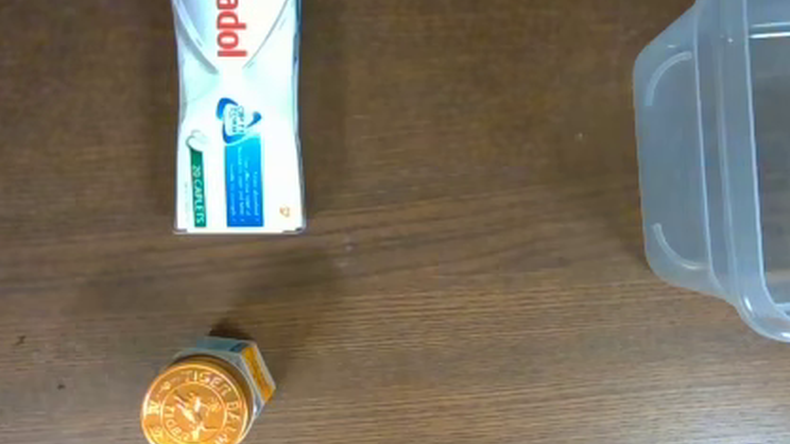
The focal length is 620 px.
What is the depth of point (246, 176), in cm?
24.1
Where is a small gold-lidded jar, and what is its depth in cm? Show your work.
Pixel: (208, 393)
Edge pixels: (170, 365), (246, 434)
Size in pixels = √((246 − 170)² + (434 − 365)²) = 103 px
Physical size ≈ 3.7 cm
Distance = focal length × physical size ÷ size in pixels = 620 × 3.7 ÷ 103 = 22.3 cm
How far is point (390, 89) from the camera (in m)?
0.276
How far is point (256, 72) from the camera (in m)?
0.239
